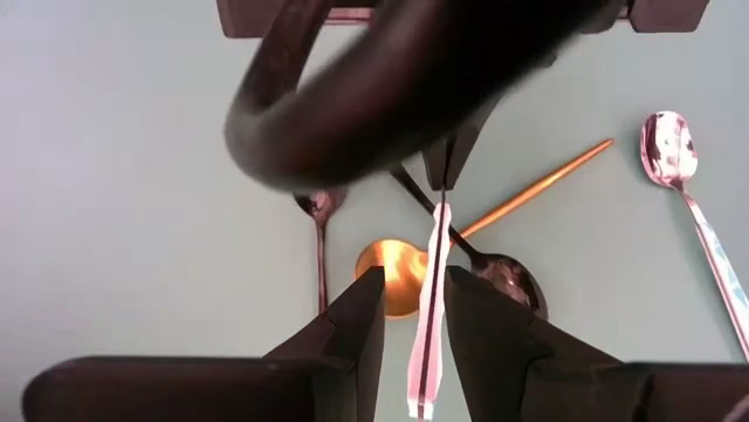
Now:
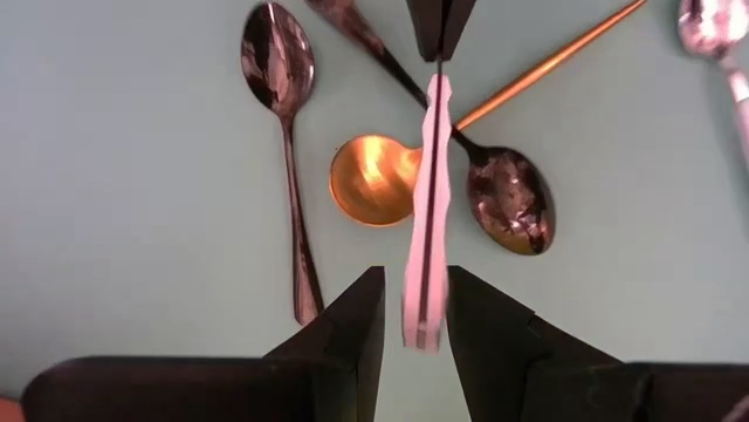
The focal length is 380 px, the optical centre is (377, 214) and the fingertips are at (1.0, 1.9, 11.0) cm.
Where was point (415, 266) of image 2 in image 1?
[422, 354]
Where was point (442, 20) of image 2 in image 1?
[448, 166]
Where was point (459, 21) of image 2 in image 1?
[459, 161]
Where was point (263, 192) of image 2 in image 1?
[297, 280]
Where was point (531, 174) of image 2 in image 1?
[525, 277]
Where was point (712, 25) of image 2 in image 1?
[667, 164]
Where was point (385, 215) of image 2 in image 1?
[398, 307]
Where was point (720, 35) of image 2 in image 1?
[674, 172]
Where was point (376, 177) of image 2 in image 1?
[392, 274]
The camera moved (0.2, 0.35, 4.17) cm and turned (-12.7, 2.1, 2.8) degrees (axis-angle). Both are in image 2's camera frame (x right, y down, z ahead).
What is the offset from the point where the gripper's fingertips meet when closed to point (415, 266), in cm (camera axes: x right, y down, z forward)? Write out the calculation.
Same point in image 1: (422, 354)
Lens distortion: small
With the camera's turn undone = (422, 354) rotated by (12.7, -2.1, -2.8) degrees = (410, 262)
Disparity in x = 410 − 415 = -5 px, too small to triangulate
Depth by eye ≈ 10.6 cm
Right of the camera = (x − centre x) × depth ÷ focal length = (415 − 377) × 10.6 ÷ 380 = 1.1 cm
Down from the camera = (y − centre y) × depth ÷ focal length = (266 − 214) × 10.6 ÷ 380 = 1.5 cm
From the fingertips = (right, down, depth) − fingertips = (1.1, 1.5, 10.6) − (1.0, 1.9, 11.0) = (0.1, -0.4, -0.4) cm
Between the fingers? yes
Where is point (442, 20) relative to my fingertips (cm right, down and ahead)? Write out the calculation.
Same point in image 1: (448, 166)
Lens distortion: small
With the camera's turn undone = (448, 166) rotated by (12.7, -2.1, -2.8) degrees = (433, 74)
Disparity in y = 74 − 20 = 54 px
Pixels from centre = 74 − 214 = -140 px
Depth = (focal length × move down − pixels from centre × move ahead) ÷ disparity = (380 × 0.35 − (-140) × 4.17) ÷ 54 = (133 − (-583.8)) ÷ 54 = 716.8 ÷ 54 = 13.3 cm
Right of the camera = (x − centre x) × depth ÷ focal length = (442 − 377) × 13.3 ÷ 380 = 2.3 cm
Down from the camera = (y − centre y) × depth ÷ focal length = (20 − 214) × 13.3 ÷ 380 = -6.8 cm
From the fingertips = (right, down, depth) − fingertips = (2.3, -6.8, 13.3) − (1.0, 1.9, 11.0) = (1.3, -8.7, 2.3) cm
Between the fingers? no
